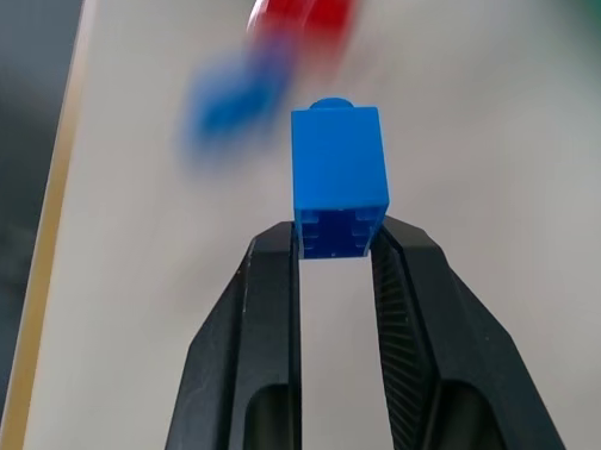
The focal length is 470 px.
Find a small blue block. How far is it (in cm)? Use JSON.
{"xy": [340, 177], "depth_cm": 8.6}
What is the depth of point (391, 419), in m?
0.077
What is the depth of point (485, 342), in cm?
6.4
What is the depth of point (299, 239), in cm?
8.8
